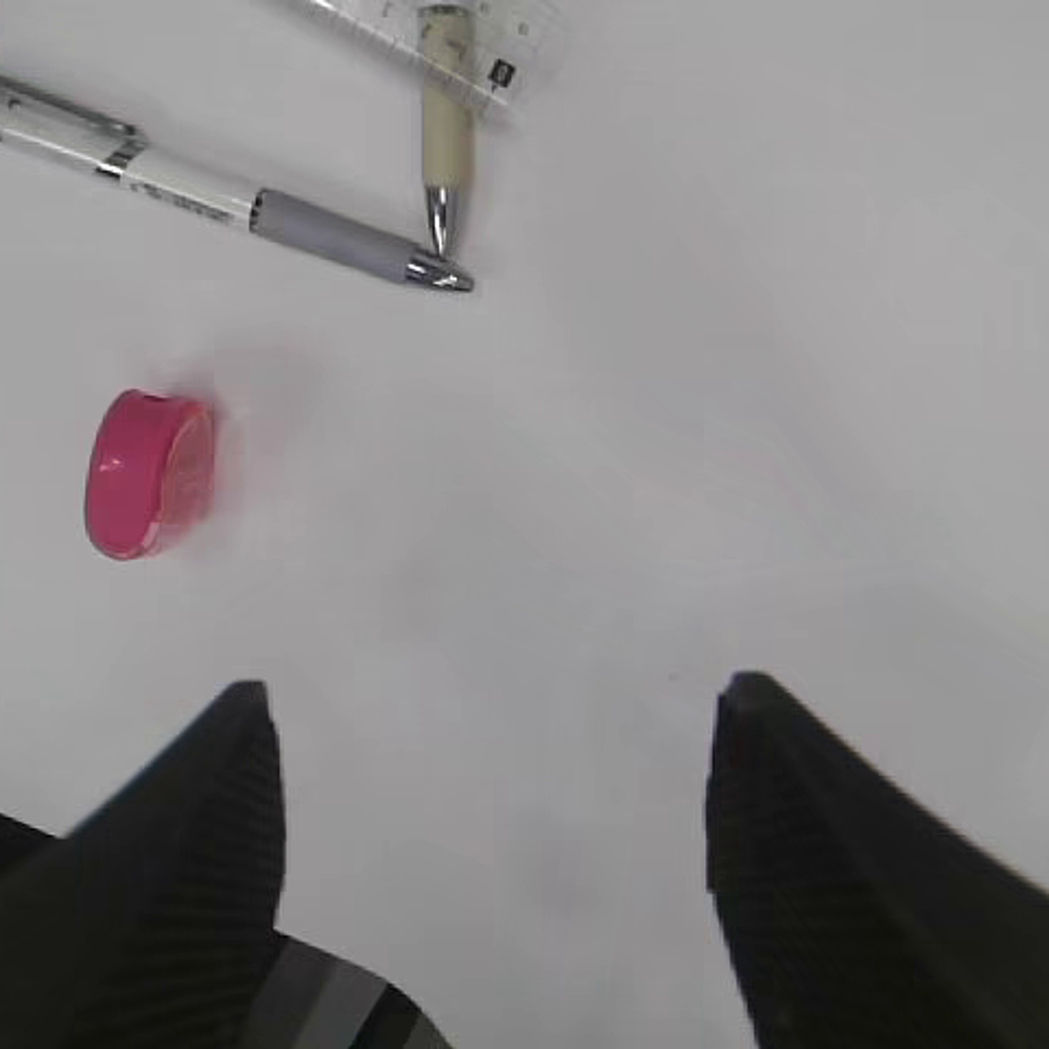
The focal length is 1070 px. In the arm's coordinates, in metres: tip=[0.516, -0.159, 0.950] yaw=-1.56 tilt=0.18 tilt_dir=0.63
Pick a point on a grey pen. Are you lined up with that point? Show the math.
Grey pen: pixel (191, 195)
Where the gripper would land: (543, 410)
Offset right in the picture: about -0.087 m
Offset up in the picture: about 0.053 m
Picture right, in the arm's axes = (cos(yaw), sin(yaw)) = (cos(-1.56), sin(-1.56)) = (0.011, -1.000)
Picture up, in the arm's axes = (-sin(yaw), cos(yaw)) = (1.000, 0.011)
Move = offset right * picture right + offset up * picture up = -0.087 * (0.011, -1.000) + 0.053 * (1.000, 0.011) = (0.052, 0.088) m
Goal = tip + move = (0.516, -0.159) + (0.052, 0.088) = (0.568, -0.071) m
Distance to move = sqrt(0.052^2 + 0.088^2) = 0.102 m
Lined up (within 0.02 m)? 0.102 >= 0.02, so no
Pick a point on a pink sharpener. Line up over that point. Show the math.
Pink sharpener: pixel (147, 468)
Where the gripper would land: (543, 410)
Offset right in the picture: about -0.093 m
Offset up in the picture: about -0.009 m
Picture right, in the arm's axes = (cos(yaw), sin(yaw)) = (cos(-1.56), sin(-1.56)) = (0.011, -1.000)
Picture up, in the arm's axes = (-sin(yaw), cos(yaw)) = (1.000, 0.011)
Move = offset right * picture right + offset up * picture up = -0.093 * (0.011, -1.000) + (-0.009) * (1.000, 0.011) = (-0.010, 0.093) m
Goal = tip + move = (0.516, -0.159) + (-0.010, 0.093) = (0.506, -0.066) m
Distance to move = sqrt((-0.010)^2 + 0.093^2) = 0.094 m
Lined up already (within 0.02 m)? 0.094 >= 0.02, so no
